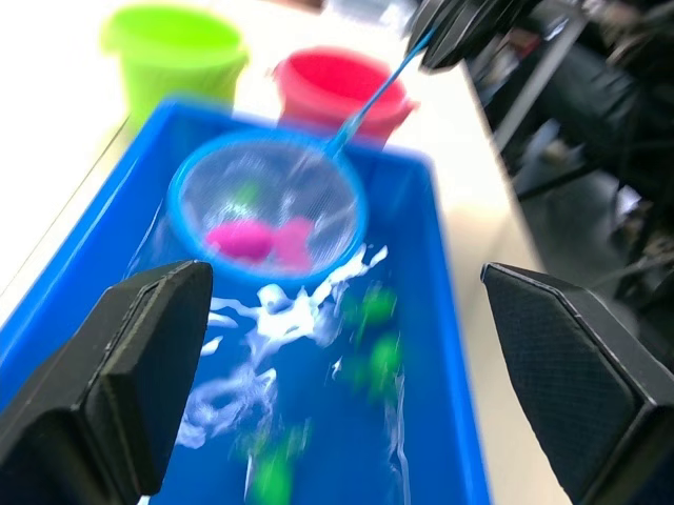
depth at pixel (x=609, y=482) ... 0.06 meters
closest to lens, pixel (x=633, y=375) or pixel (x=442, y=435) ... pixel (x=633, y=375)
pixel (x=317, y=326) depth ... 0.25 meters
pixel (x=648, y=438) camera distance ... 0.05 meters
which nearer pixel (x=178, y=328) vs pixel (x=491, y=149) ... pixel (x=178, y=328)
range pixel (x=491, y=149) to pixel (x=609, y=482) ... 0.51 meters
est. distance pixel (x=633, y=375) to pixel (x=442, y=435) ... 0.14 meters
